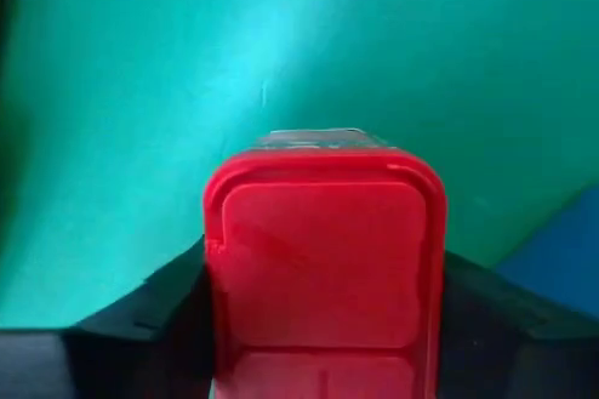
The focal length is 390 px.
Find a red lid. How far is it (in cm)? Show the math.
Location: (323, 224)
Opposite edges: (205, 264), (443, 264)
Span in the image = 443 - 205 = 238 px
True span ~ 4.6 cm
Distance from the camera = focal length * true span / span in the image = 390 * 4.6 / 238 = 7.5 cm
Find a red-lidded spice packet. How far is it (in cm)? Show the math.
Location: (323, 264)
Opposite edges: (205, 264), (444, 264)
Span in the image = 444 - 205 = 239 px
True span ~ 4.7 cm
Distance from the camera = focal length * true span / span in the image = 390 * 4.7 / 239 = 7.7 cm
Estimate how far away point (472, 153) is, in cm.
14.9
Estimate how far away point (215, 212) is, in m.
0.075
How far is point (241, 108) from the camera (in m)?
0.151
